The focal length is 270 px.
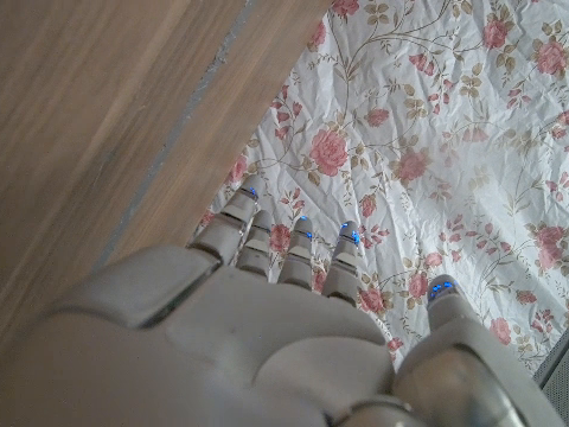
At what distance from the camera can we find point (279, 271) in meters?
0.56

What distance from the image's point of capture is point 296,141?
1.763 feet

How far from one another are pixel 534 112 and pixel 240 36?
586mm

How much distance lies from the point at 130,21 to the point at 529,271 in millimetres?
762

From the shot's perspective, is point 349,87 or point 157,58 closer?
point 157,58

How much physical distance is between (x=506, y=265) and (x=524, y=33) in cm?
43.6

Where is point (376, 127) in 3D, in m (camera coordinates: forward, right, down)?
(0.527, 0.190, -0.163)

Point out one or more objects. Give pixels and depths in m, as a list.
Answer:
- floral curtain (474, 141): 0.505 m

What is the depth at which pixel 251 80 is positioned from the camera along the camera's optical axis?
383mm

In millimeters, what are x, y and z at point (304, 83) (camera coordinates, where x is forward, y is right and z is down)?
(528, 42, -235)

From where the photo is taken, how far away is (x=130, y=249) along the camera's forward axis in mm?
349

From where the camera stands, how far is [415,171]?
0.53 metres

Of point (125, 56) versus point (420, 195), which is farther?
point (420, 195)

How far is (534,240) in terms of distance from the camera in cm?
51.6

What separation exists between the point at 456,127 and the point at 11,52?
607 mm

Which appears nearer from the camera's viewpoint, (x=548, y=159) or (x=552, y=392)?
(x=548, y=159)

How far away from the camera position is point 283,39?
406mm

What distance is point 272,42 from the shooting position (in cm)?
37.1
